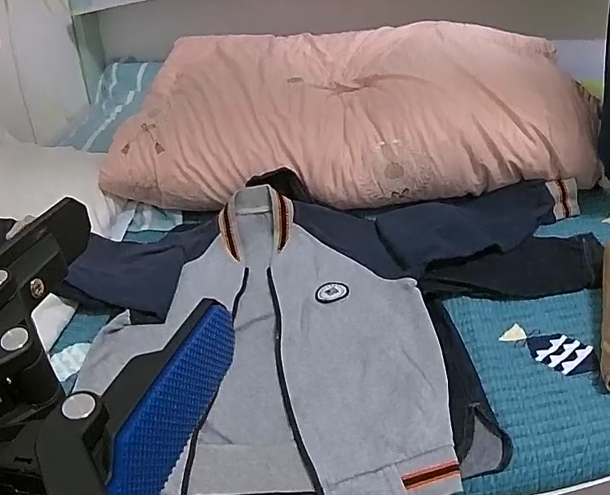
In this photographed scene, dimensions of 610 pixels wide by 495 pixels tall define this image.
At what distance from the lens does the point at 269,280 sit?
778mm

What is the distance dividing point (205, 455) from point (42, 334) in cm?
36.0

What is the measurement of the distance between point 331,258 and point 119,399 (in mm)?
729

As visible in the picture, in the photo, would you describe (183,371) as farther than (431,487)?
No

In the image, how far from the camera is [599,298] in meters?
0.64

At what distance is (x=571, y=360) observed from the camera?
0.56 meters

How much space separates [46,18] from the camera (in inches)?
45.70

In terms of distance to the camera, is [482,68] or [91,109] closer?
[482,68]

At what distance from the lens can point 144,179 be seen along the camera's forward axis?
35.86 inches

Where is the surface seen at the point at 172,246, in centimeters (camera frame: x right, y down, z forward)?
(-24.0, 0.4, 86.8)

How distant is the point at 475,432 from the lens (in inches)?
20.46

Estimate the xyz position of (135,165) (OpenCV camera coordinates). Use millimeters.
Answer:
(-332, -143, 907)

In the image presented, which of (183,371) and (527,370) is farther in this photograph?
(527,370)

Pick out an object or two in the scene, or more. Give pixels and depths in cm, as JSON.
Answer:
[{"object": "teal bedspread", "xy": [565, 415], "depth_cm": 50.6}, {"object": "pink duvet", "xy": [348, 118], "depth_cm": 87.1}]

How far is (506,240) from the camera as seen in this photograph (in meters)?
0.76

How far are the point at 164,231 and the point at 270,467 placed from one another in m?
0.55

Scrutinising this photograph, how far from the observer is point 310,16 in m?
1.28

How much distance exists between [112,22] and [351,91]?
0.94 m
